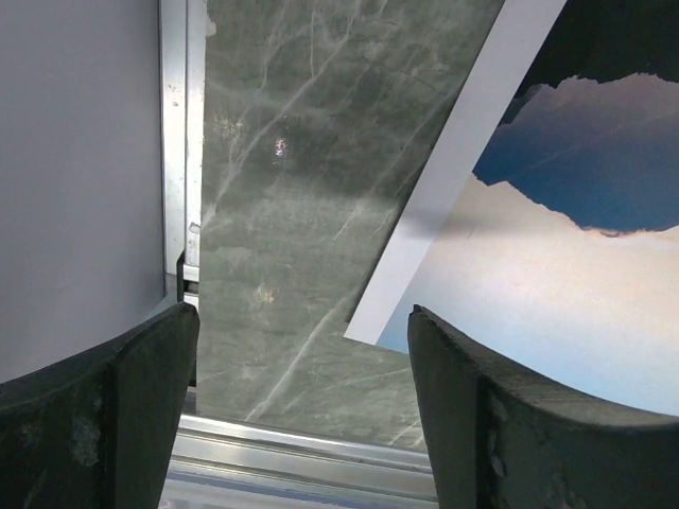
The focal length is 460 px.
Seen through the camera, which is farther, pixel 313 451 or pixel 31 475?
pixel 313 451

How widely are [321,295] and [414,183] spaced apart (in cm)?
6.4

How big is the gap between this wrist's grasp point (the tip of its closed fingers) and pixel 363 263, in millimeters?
50

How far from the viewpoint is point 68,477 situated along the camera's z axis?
72 millimetres

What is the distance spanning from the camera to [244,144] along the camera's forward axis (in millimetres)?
164

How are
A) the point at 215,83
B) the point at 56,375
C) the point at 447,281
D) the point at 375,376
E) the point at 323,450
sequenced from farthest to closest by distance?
the point at 323,450 → the point at 375,376 → the point at 447,281 → the point at 215,83 → the point at 56,375

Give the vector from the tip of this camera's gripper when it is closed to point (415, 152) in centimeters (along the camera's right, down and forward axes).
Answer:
(4.0, -5.5, 1.5)

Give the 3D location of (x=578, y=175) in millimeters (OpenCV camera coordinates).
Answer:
(84, -28, 165)

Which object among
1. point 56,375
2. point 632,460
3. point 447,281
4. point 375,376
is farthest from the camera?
point 375,376

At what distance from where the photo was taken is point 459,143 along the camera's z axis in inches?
6.26

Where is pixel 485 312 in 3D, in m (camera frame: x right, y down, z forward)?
(0.063, 0.025, 0.201)

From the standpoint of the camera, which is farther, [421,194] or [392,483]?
[392,483]

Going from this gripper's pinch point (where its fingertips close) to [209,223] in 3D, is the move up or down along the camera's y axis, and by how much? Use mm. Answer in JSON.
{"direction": "up", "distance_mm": 31}

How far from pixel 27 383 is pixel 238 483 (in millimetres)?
236

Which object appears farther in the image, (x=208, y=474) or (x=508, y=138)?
(x=208, y=474)

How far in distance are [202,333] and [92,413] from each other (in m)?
0.139

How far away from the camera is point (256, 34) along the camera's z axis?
0.470ft

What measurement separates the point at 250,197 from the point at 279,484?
0.198 meters

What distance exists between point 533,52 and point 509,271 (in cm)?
8.3

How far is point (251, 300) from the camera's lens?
0.670ft

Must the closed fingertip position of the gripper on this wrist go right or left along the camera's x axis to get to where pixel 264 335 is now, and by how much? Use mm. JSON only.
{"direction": "left", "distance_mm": 23}

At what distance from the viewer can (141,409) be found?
0.101 m

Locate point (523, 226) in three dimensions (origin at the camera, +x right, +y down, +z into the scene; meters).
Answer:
(0.070, -0.011, 0.177)

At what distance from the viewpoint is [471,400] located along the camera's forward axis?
89 mm

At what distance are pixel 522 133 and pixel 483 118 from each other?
15 millimetres

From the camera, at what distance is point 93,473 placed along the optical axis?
0.080 meters

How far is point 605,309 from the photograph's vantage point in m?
0.197
